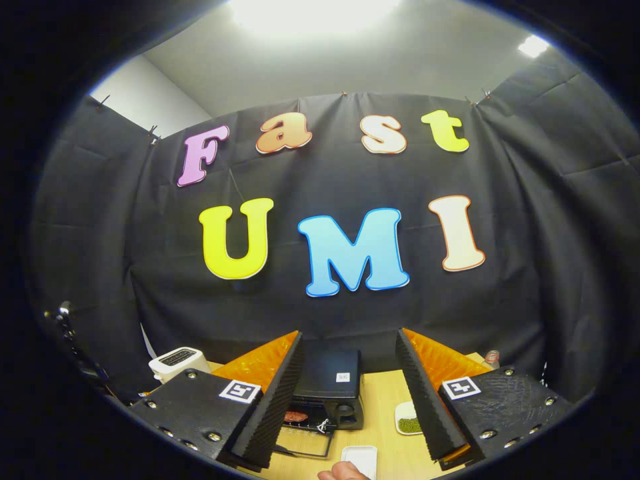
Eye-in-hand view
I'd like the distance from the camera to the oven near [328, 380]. About 36.7 cm
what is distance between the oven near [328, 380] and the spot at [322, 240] About 47.1 cm
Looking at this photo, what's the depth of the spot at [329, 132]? About 74.5 cm
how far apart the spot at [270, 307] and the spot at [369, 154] About 70.9 cm
